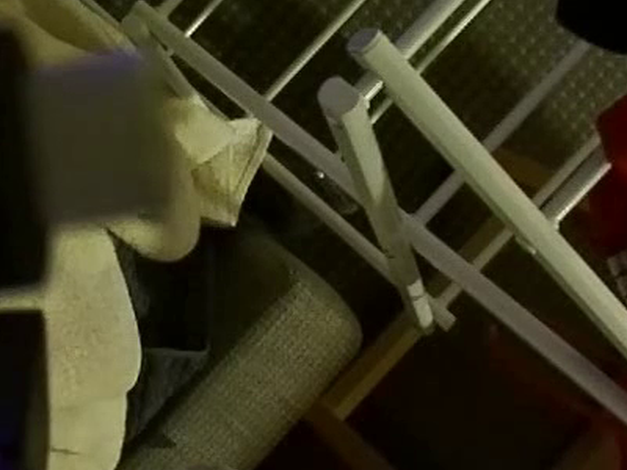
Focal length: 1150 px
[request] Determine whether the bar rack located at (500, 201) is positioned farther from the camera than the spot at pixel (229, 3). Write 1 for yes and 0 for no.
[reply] 0
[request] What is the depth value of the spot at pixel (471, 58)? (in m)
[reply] 1.58 m
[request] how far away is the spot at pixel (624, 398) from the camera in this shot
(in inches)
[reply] 26 in
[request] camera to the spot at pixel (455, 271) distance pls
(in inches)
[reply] 28 in
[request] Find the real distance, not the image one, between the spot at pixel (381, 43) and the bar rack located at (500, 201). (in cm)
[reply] 10 cm
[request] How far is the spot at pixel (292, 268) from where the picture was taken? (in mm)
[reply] 957 mm
